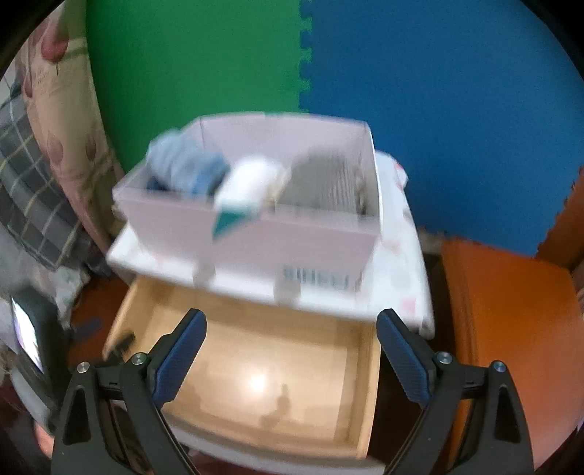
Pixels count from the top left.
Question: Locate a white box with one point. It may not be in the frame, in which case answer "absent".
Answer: <256, 238>

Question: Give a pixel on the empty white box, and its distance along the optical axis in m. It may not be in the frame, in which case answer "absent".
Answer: absent

